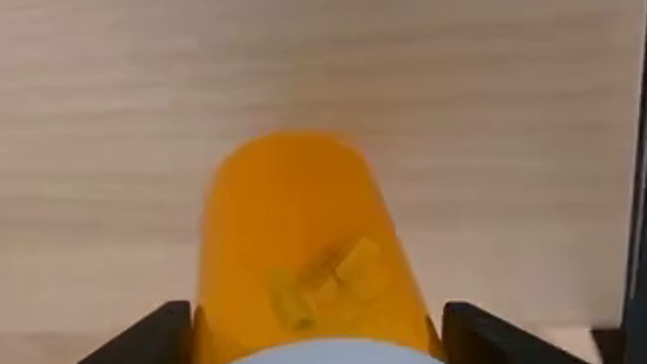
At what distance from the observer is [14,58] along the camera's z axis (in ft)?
0.548

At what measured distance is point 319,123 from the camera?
0.164 meters

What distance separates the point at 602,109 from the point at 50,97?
139mm

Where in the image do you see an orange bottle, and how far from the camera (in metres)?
(309, 301), 0.091 metres

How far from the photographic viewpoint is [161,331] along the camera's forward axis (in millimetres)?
88

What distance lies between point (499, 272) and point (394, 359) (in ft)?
0.332

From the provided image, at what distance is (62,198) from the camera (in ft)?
0.600

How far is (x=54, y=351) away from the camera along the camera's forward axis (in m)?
0.402

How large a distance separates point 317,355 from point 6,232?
5.82 inches

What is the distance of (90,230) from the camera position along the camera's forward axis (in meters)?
0.186

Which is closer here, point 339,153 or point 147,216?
point 339,153

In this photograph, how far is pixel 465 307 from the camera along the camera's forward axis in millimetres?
105

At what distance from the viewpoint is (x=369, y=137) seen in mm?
164

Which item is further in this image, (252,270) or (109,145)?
(109,145)

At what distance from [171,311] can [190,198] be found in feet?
0.271

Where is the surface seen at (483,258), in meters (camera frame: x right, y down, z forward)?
(0.042, 0.020, 0.174)

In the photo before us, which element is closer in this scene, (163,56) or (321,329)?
(321,329)

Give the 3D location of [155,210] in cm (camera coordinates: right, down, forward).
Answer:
(-4.8, 0.8, 18.0)
